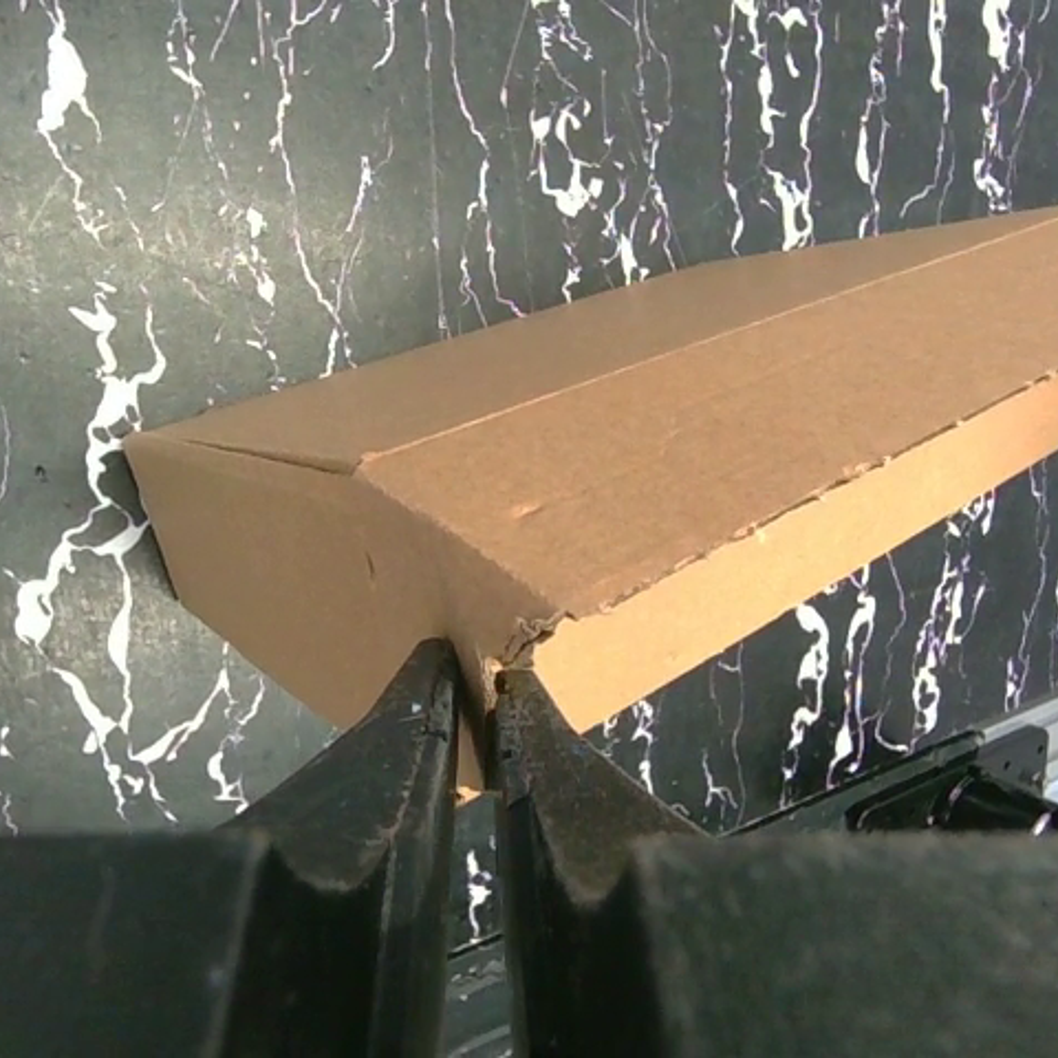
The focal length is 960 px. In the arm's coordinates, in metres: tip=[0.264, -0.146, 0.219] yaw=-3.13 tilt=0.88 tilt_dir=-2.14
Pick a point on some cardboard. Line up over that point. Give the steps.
Cardboard: pixel (585, 483)
Where the gripper would land: (208, 529)
Gap right in the image ≈ 0.009 m
Gap up in the image ≈ 0.027 m
Image right, in the arm's axes = (cos(yaw), sin(yaw)) = (cos(-3.13), sin(-3.13)) = (-1.000, -0.012)
Image up, in the arm's axes = (-sin(yaw), cos(yaw)) = (0.012, -1.000)
Move = gap right * image right + gap up * image up = 0.009 * (-1.000, -0.012) + 0.027 * (0.012, -1.000) = (-0.009, -0.027) m
Target = tip + move = (0.264, -0.146) + (-0.009, -0.027) = (0.255, -0.173) m
Length of the move = sqrt((-0.009)^2 + (-0.027)^2) = 0.028 m
Lined up to begin with (within 0.02 m)? 0.028 >= 0.02, so no
